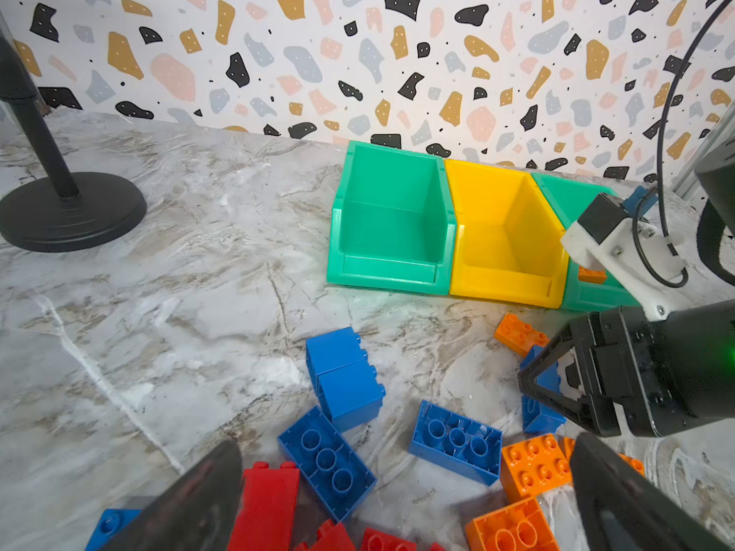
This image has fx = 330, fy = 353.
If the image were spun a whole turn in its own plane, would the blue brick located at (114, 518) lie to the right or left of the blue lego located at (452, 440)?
Left.

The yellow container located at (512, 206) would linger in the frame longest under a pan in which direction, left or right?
Right.

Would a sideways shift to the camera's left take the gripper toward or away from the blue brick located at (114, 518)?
Toward.

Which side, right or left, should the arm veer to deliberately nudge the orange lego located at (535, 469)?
Right.

